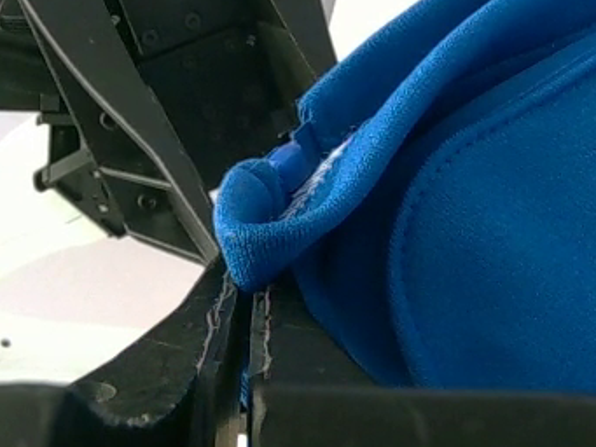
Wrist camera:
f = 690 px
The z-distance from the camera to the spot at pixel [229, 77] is 8 in.
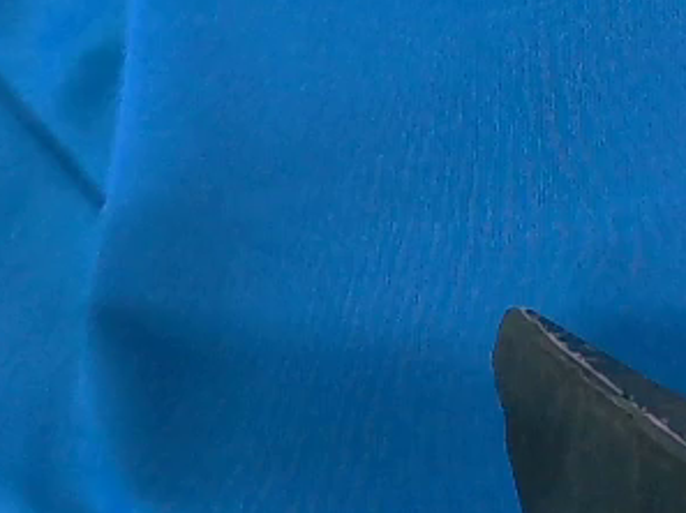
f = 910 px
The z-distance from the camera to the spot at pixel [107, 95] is 8 in.
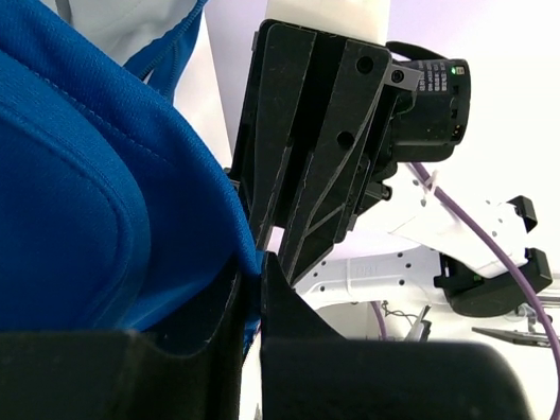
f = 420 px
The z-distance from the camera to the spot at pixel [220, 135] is 28 in.
